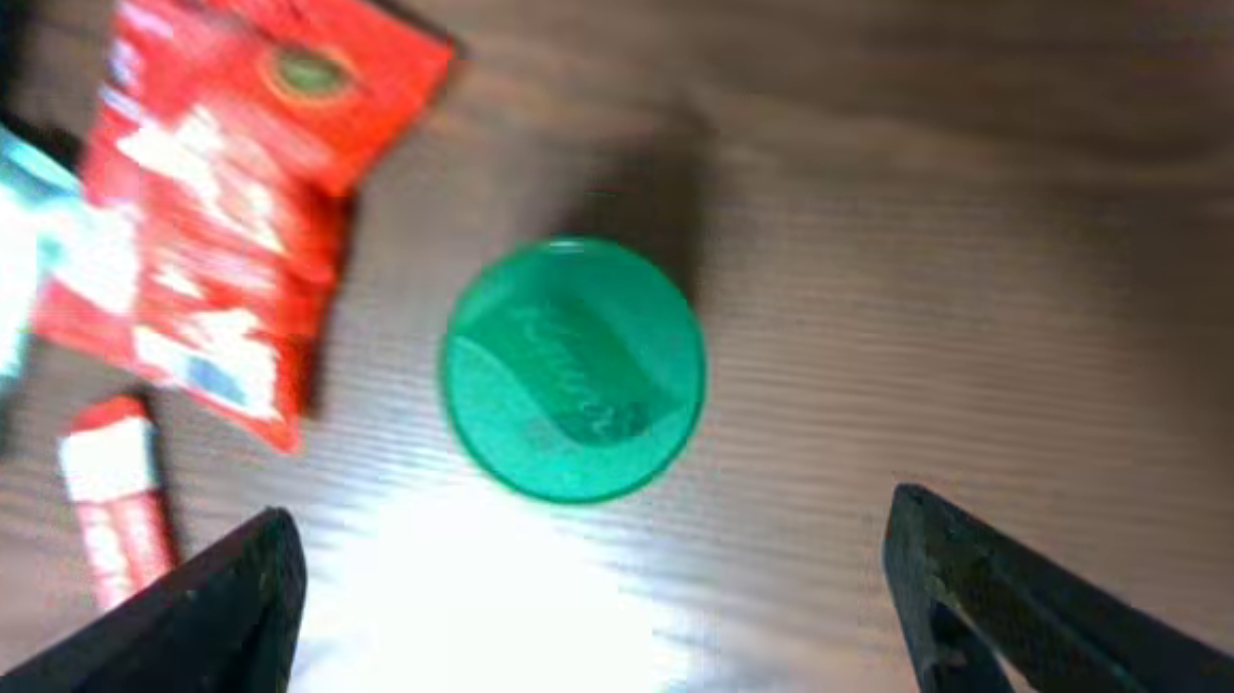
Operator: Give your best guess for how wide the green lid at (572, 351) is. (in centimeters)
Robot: 6.2 cm
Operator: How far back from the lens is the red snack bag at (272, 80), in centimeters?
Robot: 21.8 cm
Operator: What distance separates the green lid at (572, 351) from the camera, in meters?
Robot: 0.163 m
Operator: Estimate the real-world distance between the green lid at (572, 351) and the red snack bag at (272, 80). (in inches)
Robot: 5.4 in
